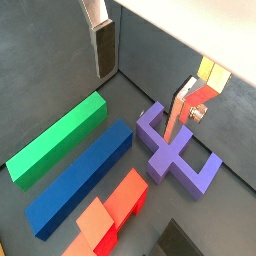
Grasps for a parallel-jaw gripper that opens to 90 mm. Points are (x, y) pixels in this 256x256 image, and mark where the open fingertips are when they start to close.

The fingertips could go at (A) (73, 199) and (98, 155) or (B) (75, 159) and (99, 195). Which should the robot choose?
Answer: B

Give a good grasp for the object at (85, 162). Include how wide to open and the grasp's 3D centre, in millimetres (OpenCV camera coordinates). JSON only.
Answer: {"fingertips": [[81, 151], [108, 188]], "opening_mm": 81, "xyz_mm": [-58, 56, 295]}

